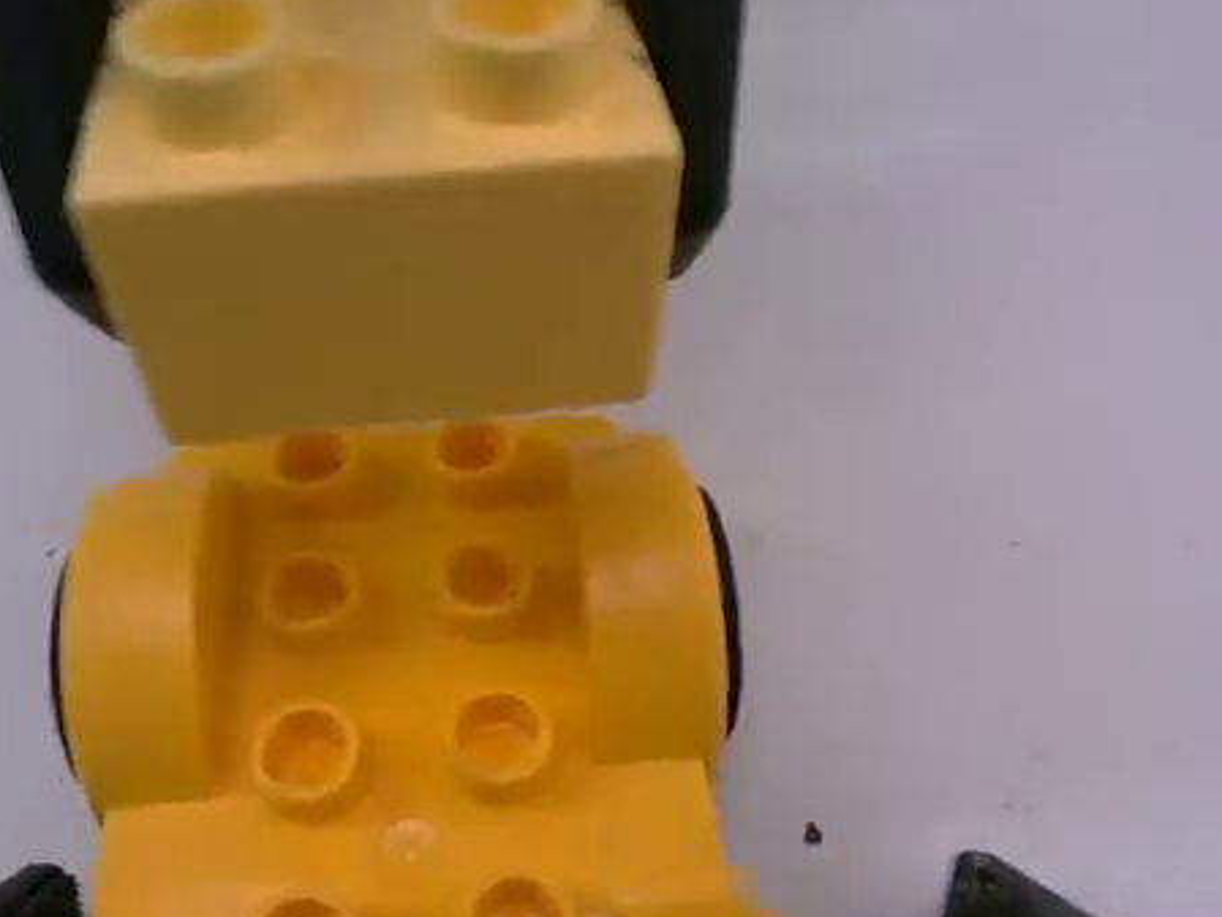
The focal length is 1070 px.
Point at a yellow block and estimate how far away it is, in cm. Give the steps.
Location: (374, 191)
Opposite edges: (74, 169), (667, 111)
Size in pixels = √((667 - 74)² + (169 - 111)²) = 596 px
Physical size ≈ 3.3 cm
Distance from the camera = focal length · physical size / size in pixels = 1070 · 3.3 / 596 = 5.9 cm
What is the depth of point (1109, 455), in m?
0.137
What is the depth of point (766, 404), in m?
0.144
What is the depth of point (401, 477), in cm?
10.5
